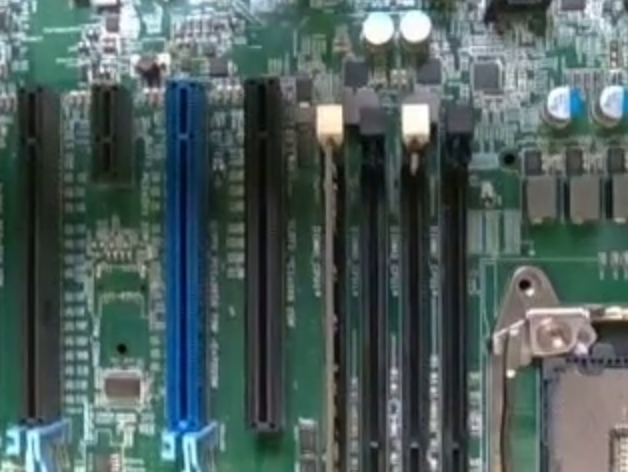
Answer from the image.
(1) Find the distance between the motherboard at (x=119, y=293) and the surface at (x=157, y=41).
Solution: about 69 millimetres
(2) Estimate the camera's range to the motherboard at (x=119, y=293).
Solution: about 211 millimetres
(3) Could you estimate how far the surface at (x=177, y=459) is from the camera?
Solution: about 207 millimetres
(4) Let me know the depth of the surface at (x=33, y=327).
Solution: about 206 millimetres
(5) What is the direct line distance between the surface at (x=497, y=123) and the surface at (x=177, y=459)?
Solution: about 122 millimetres
